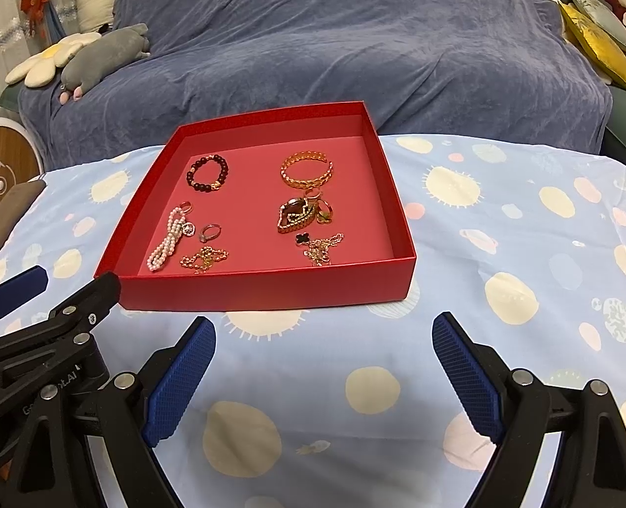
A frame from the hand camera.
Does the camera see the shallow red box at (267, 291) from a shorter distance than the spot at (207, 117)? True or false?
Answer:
true
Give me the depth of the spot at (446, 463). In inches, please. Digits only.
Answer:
6
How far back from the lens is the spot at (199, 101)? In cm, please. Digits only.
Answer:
74
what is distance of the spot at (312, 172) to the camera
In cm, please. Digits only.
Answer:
32
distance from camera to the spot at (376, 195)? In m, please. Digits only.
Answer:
0.29
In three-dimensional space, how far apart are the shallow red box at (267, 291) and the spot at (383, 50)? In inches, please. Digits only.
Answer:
30
